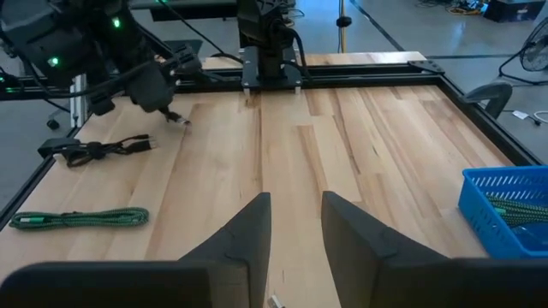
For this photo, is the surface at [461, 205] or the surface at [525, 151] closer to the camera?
the surface at [461, 205]
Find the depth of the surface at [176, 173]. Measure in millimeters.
420 millimetres
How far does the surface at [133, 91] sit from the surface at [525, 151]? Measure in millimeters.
589 millimetres
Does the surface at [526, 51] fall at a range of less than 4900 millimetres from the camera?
yes
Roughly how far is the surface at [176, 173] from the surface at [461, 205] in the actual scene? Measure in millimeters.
396 millimetres
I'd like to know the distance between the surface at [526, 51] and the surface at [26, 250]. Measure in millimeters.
3267 millimetres
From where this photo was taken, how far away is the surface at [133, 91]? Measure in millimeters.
390 millimetres
